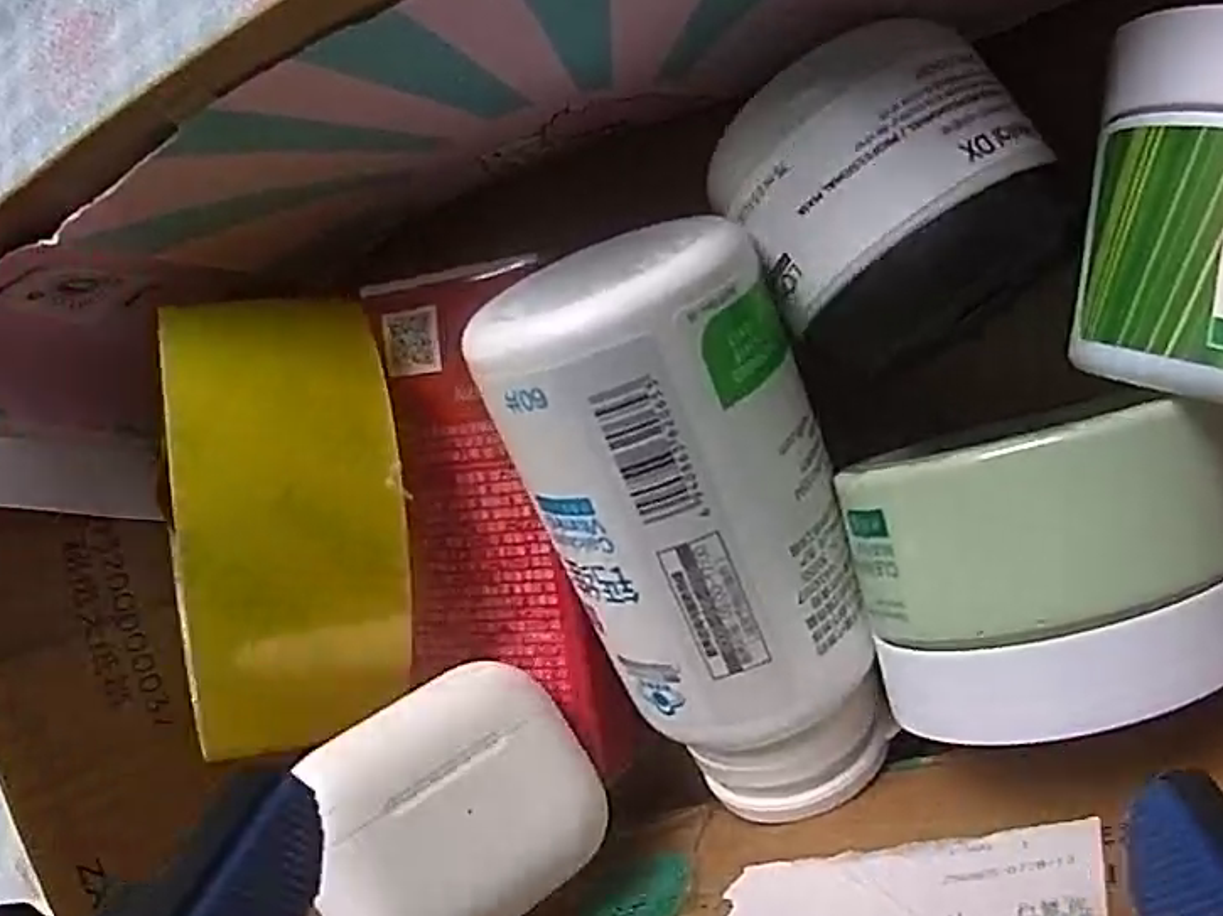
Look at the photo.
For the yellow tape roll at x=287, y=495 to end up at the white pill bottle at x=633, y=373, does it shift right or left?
right

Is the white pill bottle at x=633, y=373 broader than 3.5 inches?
No

